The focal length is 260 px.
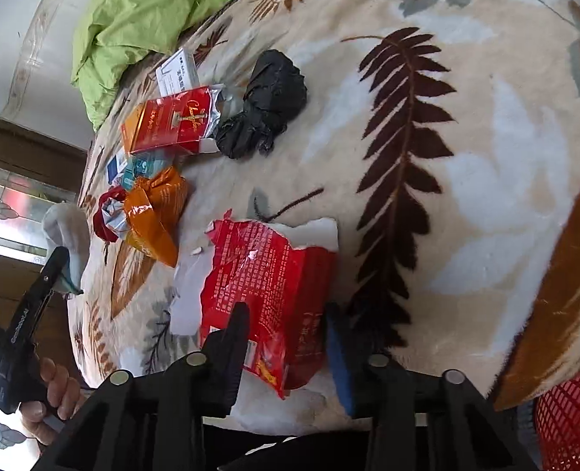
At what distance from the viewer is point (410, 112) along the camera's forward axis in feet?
0.387

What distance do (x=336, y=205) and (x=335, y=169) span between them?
22 millimetres

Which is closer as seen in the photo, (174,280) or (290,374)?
(290,374)

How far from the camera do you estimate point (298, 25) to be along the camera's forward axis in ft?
0.667

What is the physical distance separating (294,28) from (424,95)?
0.580 feet

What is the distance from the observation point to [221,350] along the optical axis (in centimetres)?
8.1

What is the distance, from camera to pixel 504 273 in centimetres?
8.0

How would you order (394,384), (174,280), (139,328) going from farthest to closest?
1. (139,328)
2. (174,280)
3. (394,384)

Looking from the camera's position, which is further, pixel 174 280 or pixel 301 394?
pixel 174 280

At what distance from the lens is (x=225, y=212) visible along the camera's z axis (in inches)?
7.12

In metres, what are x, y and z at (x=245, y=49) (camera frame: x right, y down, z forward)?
(-0.050, -0.218, 0.246)

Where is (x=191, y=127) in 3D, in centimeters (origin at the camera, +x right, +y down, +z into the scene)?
(-7.7, -8.5, 18.2)

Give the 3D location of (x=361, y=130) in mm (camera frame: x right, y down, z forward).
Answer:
(40, -58, 134)

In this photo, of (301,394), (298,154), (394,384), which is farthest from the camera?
(298,154)

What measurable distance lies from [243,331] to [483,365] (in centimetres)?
10.4

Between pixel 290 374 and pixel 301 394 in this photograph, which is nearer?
pixel 290 374

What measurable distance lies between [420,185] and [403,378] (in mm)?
83

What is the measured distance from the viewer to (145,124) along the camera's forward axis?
7.52 inches

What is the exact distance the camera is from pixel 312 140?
5.99 inches

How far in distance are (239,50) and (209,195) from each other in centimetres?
20.1

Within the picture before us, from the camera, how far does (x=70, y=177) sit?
85.4 centimetres

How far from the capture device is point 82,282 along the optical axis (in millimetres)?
375

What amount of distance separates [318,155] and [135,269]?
0.220 m
